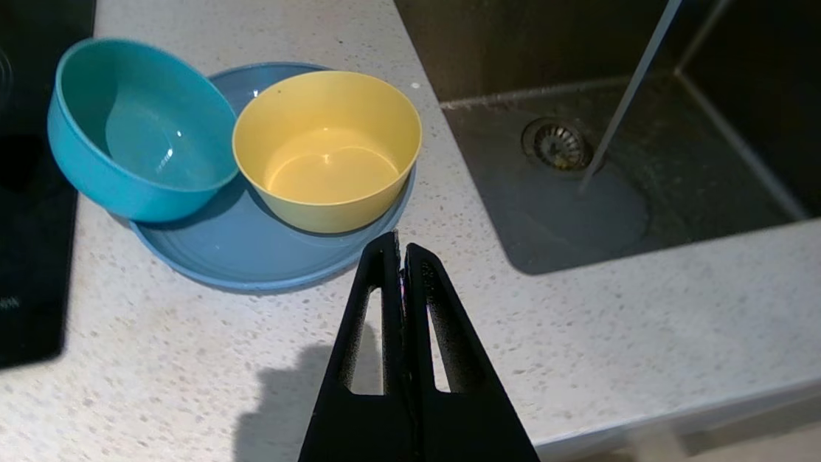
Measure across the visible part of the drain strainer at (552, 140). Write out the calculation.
Physical size ≈ 8.9 cm
Edge pixels: (527, 126), (589, 161)
Apparent size = √((589 - 527)² + (161 - 126)²) = 71 px
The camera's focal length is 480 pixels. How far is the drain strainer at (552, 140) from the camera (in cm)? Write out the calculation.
Depth = focal length · physical size / apparent size = 480 · 8.9 / 71 = 60.2 cm
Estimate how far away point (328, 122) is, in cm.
34.5
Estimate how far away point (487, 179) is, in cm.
57.9
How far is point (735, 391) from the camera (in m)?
0.28
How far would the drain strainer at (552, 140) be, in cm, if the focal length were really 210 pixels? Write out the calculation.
Depth = focal length · physical size / apparent size = 210 · 8.9 / 71 = 26.3 cm
